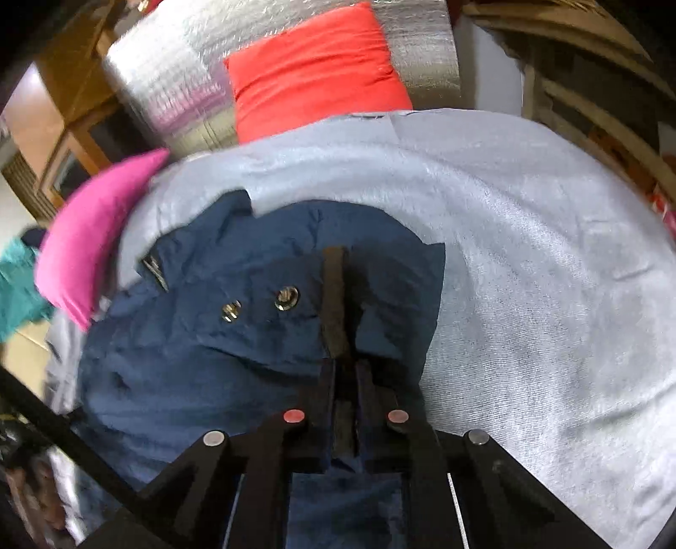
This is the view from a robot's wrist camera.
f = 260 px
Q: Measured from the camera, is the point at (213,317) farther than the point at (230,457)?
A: Yes
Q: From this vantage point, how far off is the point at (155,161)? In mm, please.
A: The depth is 403mm.
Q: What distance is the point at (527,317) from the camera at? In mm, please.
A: Roughly 144mm.
